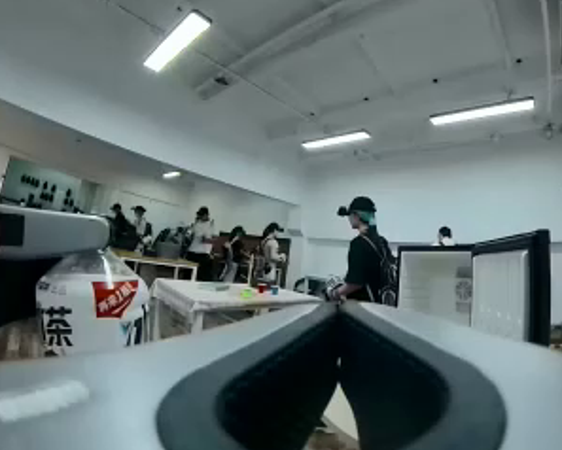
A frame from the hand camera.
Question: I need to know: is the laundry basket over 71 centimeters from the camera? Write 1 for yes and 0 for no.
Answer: laundry basket not visible

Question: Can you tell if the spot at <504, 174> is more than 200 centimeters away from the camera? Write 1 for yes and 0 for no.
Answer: 1

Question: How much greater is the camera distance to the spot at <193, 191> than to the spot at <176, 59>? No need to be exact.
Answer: 313 centimeters

